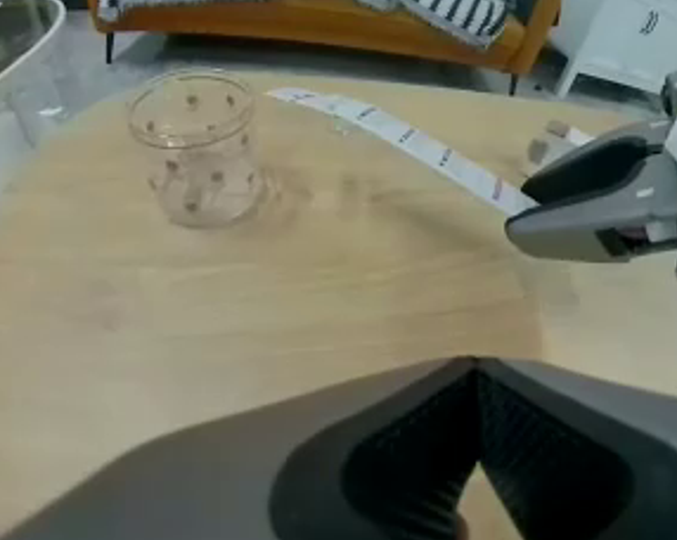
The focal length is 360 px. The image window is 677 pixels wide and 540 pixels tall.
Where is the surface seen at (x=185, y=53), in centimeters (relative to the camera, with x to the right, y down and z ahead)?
(-68.0, -82.5, 133.9)

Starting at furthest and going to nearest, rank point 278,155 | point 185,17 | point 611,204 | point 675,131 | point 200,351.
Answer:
point 185,17
point 278,155
point 200,351
point 611,204
point 675,131

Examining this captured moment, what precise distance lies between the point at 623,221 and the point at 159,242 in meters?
0.310

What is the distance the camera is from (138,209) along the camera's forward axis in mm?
302

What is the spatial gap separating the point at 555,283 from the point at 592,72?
1775mm

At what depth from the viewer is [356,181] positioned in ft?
1.094

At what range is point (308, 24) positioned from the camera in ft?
3.503

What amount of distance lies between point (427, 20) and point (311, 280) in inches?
45.56

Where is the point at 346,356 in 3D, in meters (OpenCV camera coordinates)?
(0.004, 0.056, 0.244)

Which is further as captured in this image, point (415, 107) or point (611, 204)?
point (415, 107)

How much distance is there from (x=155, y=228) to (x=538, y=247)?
0.282m

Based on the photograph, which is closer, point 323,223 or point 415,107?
point 323,223

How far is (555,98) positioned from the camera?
4.626 feet

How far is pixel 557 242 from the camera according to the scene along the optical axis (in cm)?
17.2

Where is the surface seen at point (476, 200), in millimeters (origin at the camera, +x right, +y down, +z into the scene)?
(132, -66, 326)

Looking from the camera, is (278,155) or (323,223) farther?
(278,155)

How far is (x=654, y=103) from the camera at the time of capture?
1.547 metres

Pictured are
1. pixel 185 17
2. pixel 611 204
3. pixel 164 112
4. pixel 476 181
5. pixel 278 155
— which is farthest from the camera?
pixel 185 17

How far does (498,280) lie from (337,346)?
0.453ft

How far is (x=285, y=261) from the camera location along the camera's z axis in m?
0.282

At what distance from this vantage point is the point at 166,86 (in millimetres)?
269

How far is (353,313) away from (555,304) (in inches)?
6.43

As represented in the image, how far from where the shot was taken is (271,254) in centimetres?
28.5
